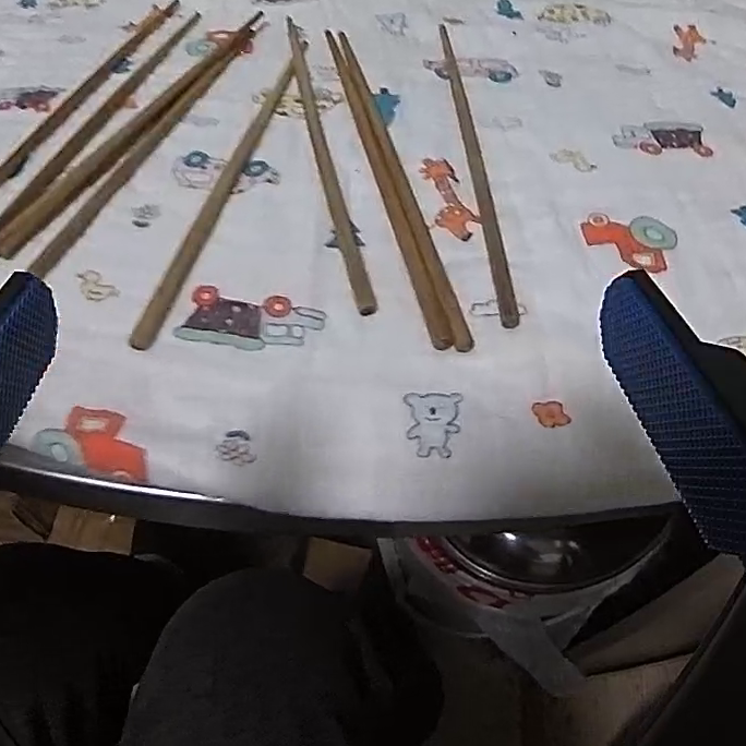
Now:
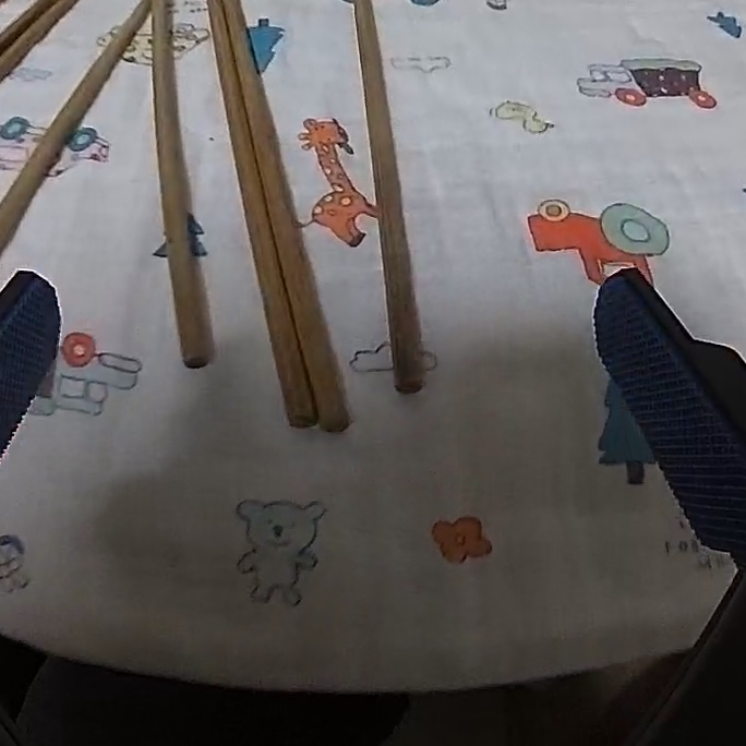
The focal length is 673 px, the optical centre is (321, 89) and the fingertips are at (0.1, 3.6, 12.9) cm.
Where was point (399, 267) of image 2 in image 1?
[497, 252]
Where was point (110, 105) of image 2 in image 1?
[274, 145]
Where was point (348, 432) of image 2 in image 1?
[473, 351]
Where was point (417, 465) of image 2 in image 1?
[520, 370]
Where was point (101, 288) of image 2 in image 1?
[290, 267]
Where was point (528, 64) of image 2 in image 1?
[577, 125]
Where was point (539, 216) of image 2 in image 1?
[588, 223]
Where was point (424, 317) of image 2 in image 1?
[517, 283]
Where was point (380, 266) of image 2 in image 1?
[484, 252]
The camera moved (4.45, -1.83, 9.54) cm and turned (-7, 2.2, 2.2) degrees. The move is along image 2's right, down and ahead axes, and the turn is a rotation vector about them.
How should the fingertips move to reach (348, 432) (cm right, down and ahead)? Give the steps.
Same point in image 1: (473, 351)
Lens distortion: large, but it mostly cancels out here
Without the rotation = (473, 351) rotated by (7, -2.2, -2.2) degrees = (449, 253)
Parallax in y = 253 - 432 = -179 px
Pixels from centre = 253 - 89 = 164 px
Depth = (focal length * move down - pixels from centre * move ahead) / parallax = (673 * (-1.83) - 164 * 9.54) / (-179) = (-1231.59 - 1564.56) / (-179) = -2796.15 / (-179) = 15.6 cm
Right of the camera: about 0.7 cm
Down from the camera: about 8.8 cm
From the fingertips = (right, down, depth) - fingertips = (0.7, 8.8, 15.6) - (0.1, 3.6, 12.9) = (0.6, 5.2, 2.7) cm
Would the fingertips close on that exact spot? no
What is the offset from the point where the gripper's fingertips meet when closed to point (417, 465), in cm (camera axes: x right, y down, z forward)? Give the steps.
Same point in image 1: (520, 370)
Lens distortion: large, but it mostly cancels out here
Without the rotation = (520, 370) rotated by (7, -2.2, -2.2) degrees = (493, 269)
Parallax in y = 269 - 465 = -196 px
Pixels from centre = 269 - 89 = 180 px
Depth = (focal length * move down - pixels from centre * move ahead) / parallax = (673 * (-1.83) - 180 * 9.54) / (-196) = (-1231.59 - 1717.2) / (-196) = -2948.79 / (-196) = 15.0 cm
Right of the camera: about 2.4 cm
Down from the camera: about 9.5 cm
From the fingertips = (right, down, depth) - fingertips = (2.4, 9.5, 15.0) - (0.1, 3.6, 12.9) = (2.3, 5.9, 2.1) cm
Would the fingertips close on that exact spot? no
